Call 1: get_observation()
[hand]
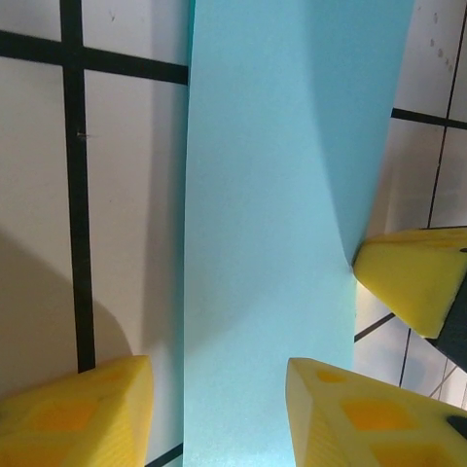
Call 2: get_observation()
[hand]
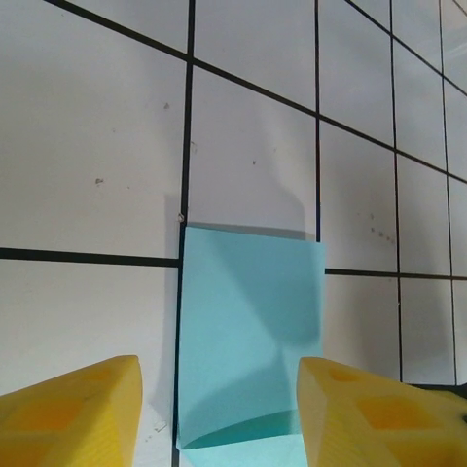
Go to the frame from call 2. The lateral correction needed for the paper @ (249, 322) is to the right.
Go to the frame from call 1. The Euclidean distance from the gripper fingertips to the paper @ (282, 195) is 6 centimeters.
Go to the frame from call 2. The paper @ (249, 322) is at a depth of 20 centimeters.
